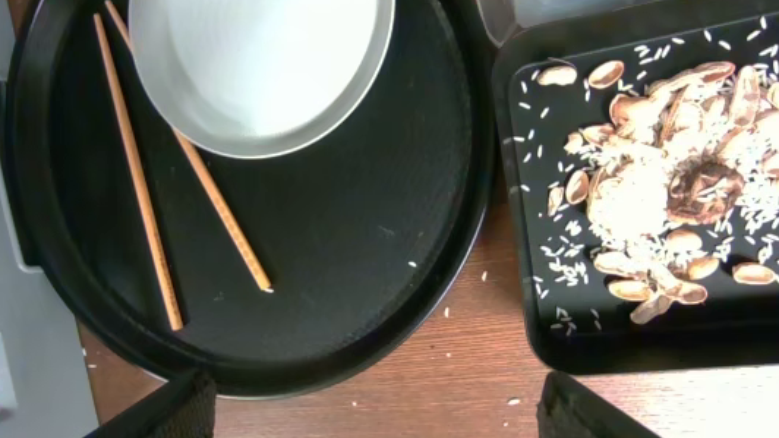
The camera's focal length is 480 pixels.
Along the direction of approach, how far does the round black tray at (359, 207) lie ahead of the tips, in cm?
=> 22.0
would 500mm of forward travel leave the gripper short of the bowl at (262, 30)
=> nope
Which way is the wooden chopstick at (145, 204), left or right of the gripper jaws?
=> left
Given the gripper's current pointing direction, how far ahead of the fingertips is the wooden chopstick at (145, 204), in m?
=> 0.252
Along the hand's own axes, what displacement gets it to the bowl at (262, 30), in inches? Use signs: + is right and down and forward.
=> [-3.1, -2.2, 10.9]
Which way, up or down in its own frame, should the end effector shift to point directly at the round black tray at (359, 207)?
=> down
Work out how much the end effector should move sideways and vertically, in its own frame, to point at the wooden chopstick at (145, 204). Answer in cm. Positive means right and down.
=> [-17.1, 6.4]
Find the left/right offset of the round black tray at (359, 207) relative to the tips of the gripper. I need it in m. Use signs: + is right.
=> -0.011
